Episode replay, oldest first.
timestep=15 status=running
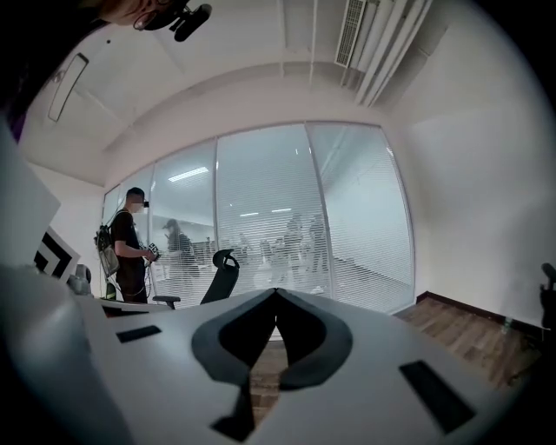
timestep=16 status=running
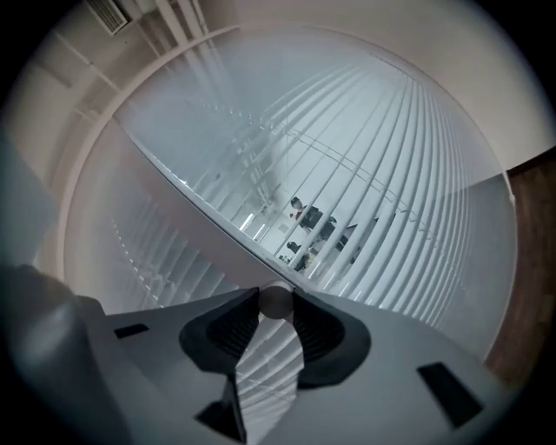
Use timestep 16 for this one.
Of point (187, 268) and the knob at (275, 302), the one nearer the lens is the knob at (275, 302).
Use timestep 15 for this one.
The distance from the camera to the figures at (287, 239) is 1.193 m.
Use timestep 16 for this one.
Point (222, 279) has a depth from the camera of 0.151 m.
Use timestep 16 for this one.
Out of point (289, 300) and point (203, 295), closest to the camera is point (289, 300).
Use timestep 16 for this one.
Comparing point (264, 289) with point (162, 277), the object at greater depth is point (162, 277).
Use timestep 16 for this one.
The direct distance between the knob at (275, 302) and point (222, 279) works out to 0.086 m.
